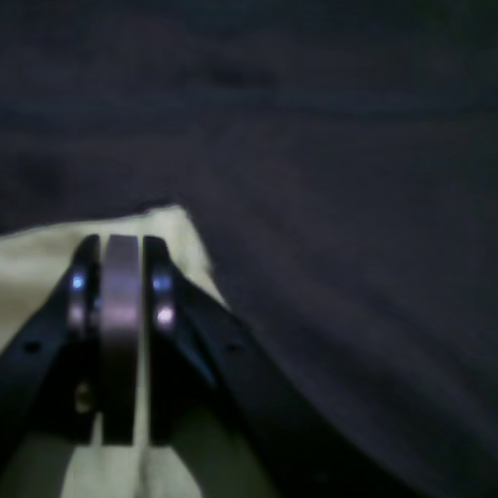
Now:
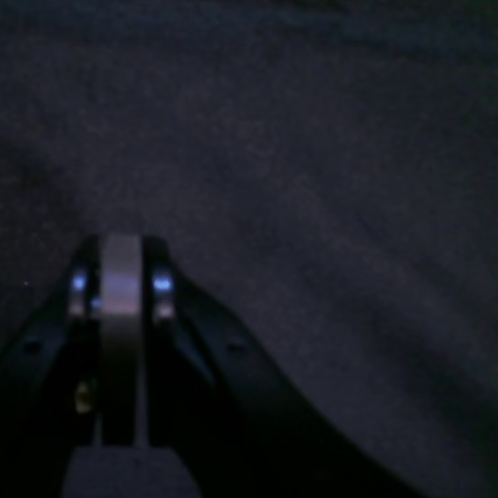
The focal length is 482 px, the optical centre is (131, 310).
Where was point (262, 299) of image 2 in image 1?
hidden
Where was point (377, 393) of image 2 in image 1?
[355, 428]
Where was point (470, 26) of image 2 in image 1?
[416, 80]
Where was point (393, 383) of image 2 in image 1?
[370, 418]
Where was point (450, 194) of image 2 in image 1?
[409, 236]
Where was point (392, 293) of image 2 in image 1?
[362, 333]
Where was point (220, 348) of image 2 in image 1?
on the gripper
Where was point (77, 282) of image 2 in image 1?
on the gripper
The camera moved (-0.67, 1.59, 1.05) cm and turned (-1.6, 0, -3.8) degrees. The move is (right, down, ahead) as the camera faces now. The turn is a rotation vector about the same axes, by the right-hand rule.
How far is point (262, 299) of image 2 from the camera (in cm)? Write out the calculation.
Same point in image 1: hidden, so can't triangulate
Depth ≈ 17.0 cm
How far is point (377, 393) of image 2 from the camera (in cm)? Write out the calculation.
Same point in image 1: (355, 428)
Lens distortion: small
Corrected for the turn = (355, 428) rotated by (1.6, 0, 3.8) degrees = (346, 428)
Disparity in y = 428 - 393 = 35 px
Pixels from centre = 428 - 310 = 118 px
Depth = (focal length * move down - pixels from centre * move ahead) / disparity = (482 * 1.59 - 118 * 1.05) / 35 = (766.38 - 123.9) / 35 = 642.48 / 35 = 18.4 cm
